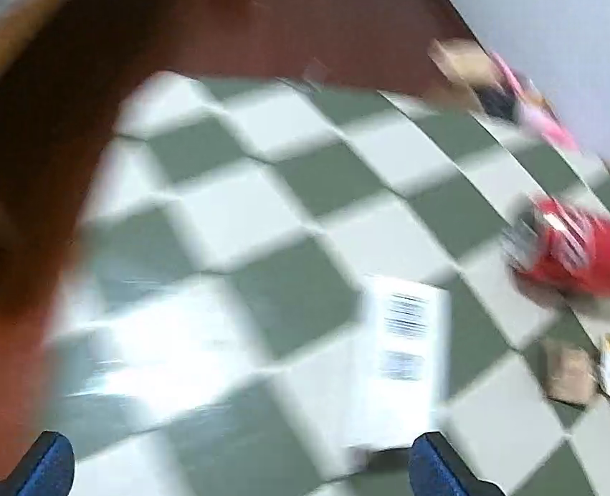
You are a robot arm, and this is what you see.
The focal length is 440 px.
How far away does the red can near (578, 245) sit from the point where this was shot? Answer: 28.4 centimetres
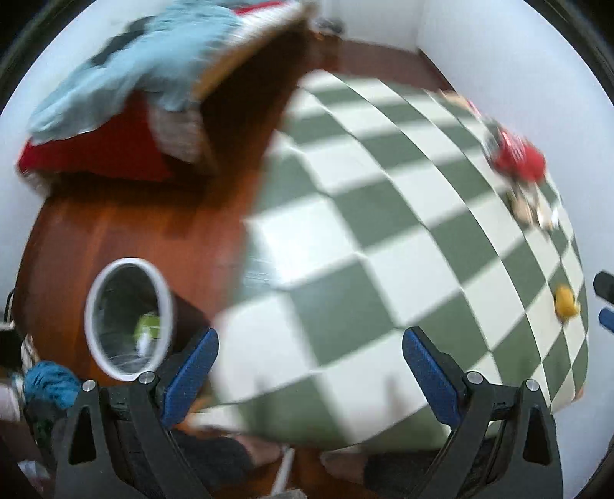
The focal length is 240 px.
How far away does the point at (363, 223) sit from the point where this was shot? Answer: 22.3 centimetres
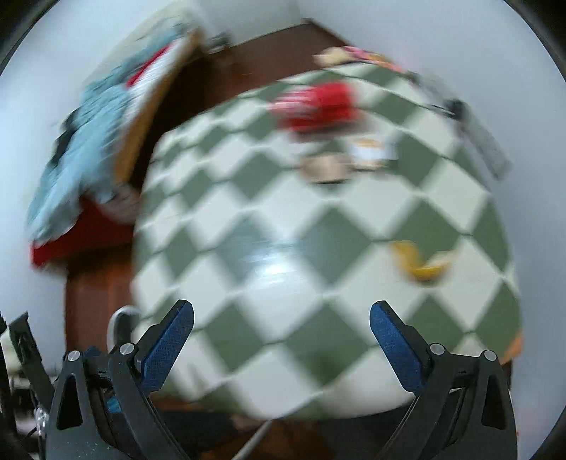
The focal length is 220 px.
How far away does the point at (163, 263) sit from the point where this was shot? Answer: 31.0 centimetres
